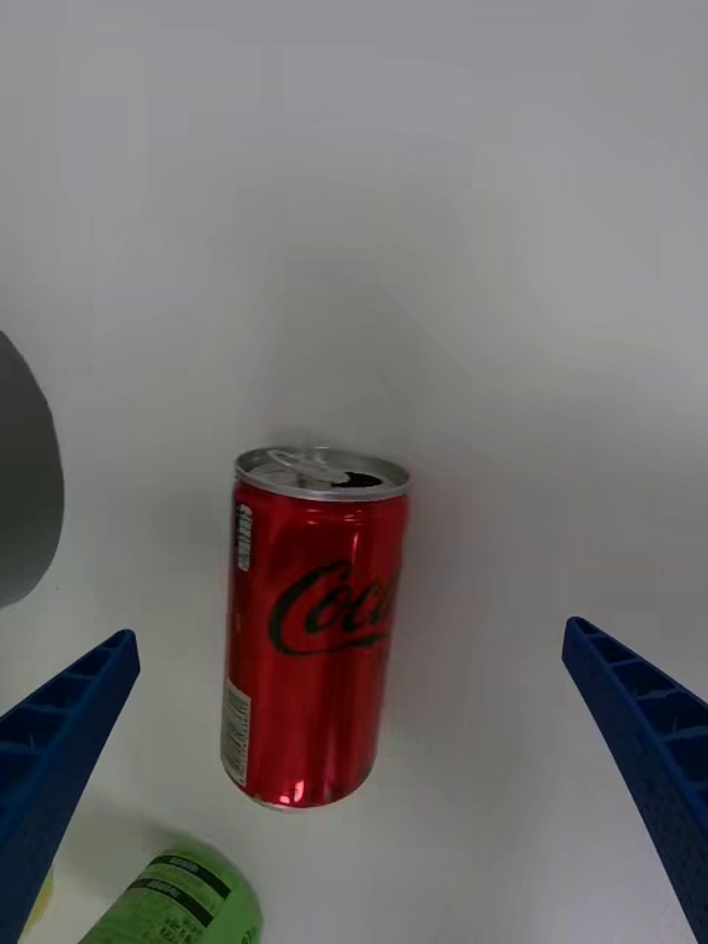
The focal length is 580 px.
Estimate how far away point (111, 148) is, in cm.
21.1
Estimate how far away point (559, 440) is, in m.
0.17
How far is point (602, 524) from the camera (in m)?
0.17
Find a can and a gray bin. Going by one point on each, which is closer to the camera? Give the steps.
Can: at (313, 634), depth ≈ 15.7 cm
Gray bin: at (22, 487), depth ≈ 23.9 cm
Compare the depths: 15.7 < 23.9
Closer: can
